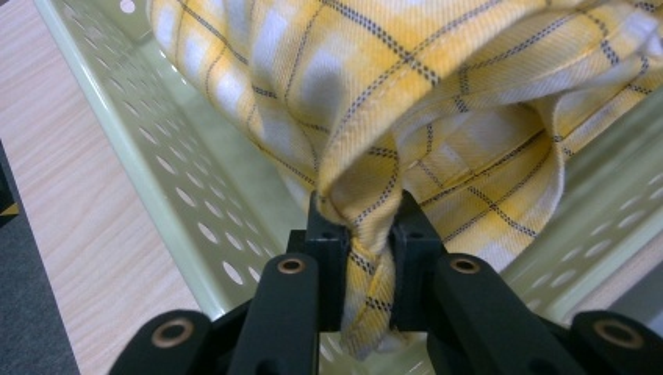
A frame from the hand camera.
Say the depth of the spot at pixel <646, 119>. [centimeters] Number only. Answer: 15.2
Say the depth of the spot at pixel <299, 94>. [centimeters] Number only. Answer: 8.0
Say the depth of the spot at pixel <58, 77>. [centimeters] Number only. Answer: 24.2
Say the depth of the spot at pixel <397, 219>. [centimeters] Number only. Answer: 8.5
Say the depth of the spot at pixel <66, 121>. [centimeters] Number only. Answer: 22.5
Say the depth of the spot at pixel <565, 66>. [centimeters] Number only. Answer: 7.8
